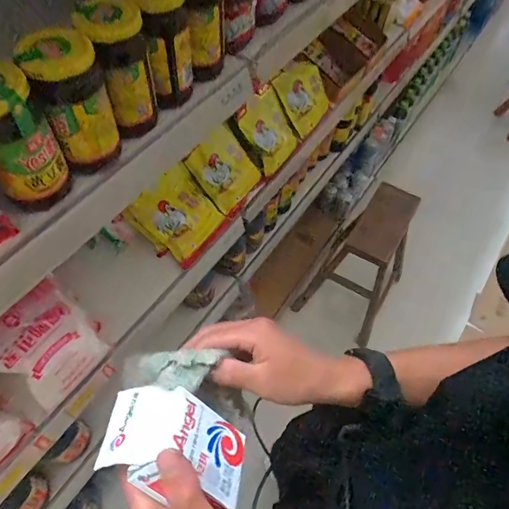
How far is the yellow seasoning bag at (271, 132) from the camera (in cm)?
90.2
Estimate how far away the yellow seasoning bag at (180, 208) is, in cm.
80.4
